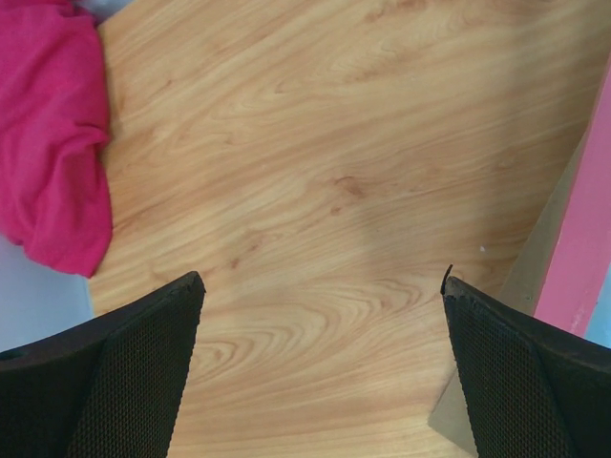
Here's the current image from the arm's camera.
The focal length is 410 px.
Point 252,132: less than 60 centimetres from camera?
Yes
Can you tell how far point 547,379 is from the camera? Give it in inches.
3.1 inches
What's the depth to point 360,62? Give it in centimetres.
29.1 centimetres
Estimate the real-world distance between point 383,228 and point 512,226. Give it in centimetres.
8.1 centimetres
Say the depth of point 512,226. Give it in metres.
0.245 metres
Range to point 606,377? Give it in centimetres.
6.2 centimetres
